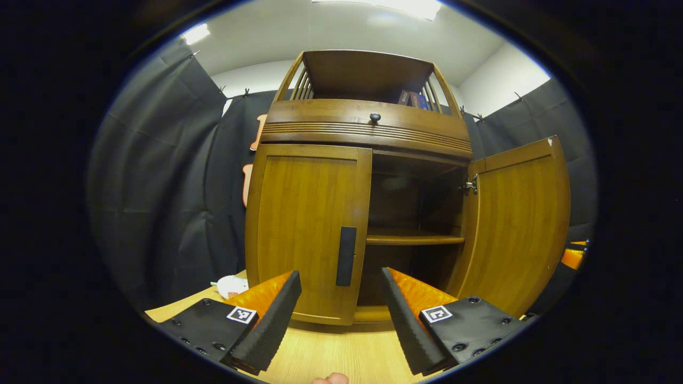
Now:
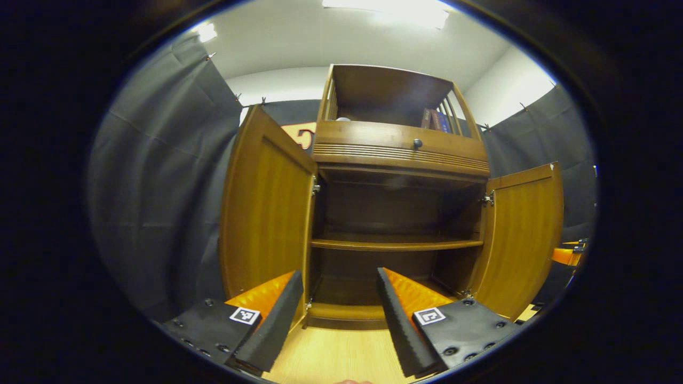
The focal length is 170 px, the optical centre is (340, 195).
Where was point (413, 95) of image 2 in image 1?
[390, 77]
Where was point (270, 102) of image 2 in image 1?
[253, 92]
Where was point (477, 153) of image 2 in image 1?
[458, 132]
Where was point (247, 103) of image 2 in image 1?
[231, 95]
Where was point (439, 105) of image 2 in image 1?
[422, 89]
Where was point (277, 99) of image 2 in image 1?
[260, 90]
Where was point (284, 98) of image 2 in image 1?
[267, 89]
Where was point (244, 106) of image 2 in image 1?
[228, 98]
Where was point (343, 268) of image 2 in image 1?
hidden
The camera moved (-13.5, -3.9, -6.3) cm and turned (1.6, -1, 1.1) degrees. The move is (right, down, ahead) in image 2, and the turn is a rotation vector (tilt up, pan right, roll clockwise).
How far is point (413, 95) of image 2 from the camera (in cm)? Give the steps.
In image 1: (390, 77)
Lens distortion: too large to triangulate
Depth ≈ 69.6 cm
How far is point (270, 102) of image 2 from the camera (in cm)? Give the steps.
In image 1: (253, 92)
Lens distortion: too large to triangulate
Depth ≈ 113.1 cm
